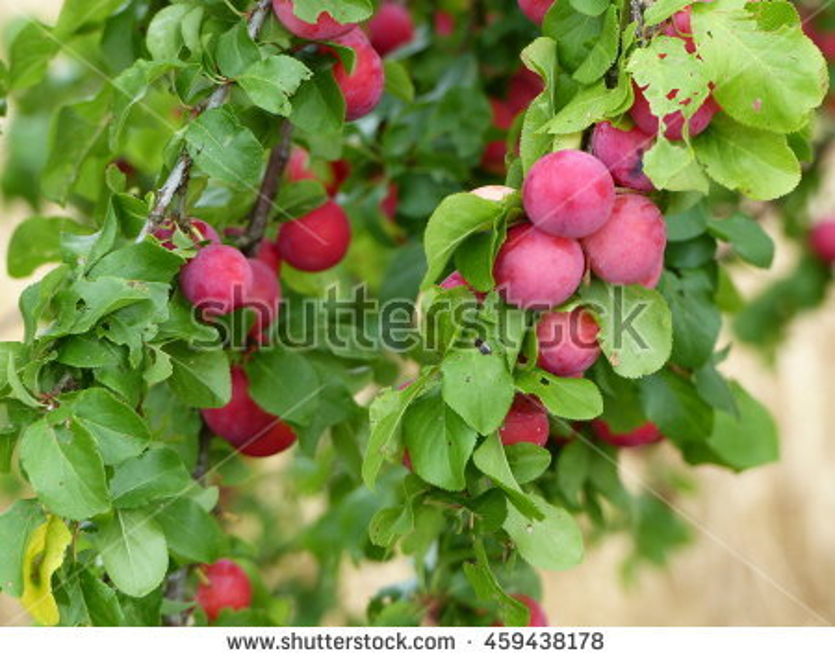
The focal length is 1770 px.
Looking at this photo, what's the depth of the green leaf at (75,143)? Tell me briefly. -> Estimated at 689 mm.
Looking at this photo, what's the depth of the plum cluster at (566,256)? Tell me briefly. -> Estimated at 577 mm.
Looking at this photo, what's the depth of the plum at (247,421)? Tell me briefly. -> Estimated at 674 mm.
